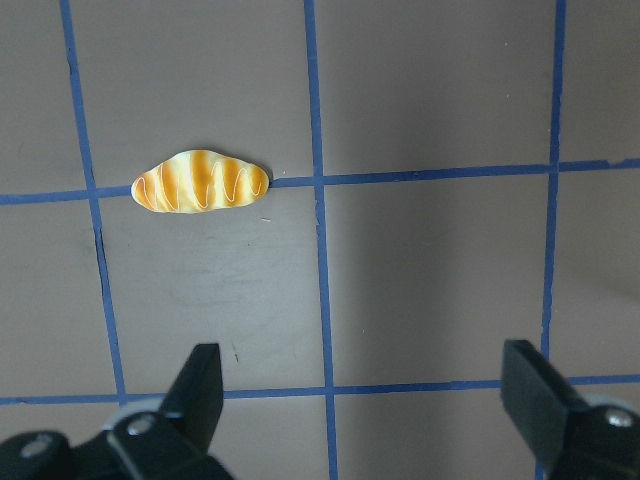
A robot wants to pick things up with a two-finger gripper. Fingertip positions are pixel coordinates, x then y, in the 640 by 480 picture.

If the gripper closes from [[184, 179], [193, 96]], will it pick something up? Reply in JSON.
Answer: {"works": false, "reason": "finger_hits_object"}

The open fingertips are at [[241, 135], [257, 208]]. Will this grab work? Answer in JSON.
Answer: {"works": false, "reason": "off_balance"}

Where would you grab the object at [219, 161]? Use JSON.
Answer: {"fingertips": [[192, 139], [209, 219]]}

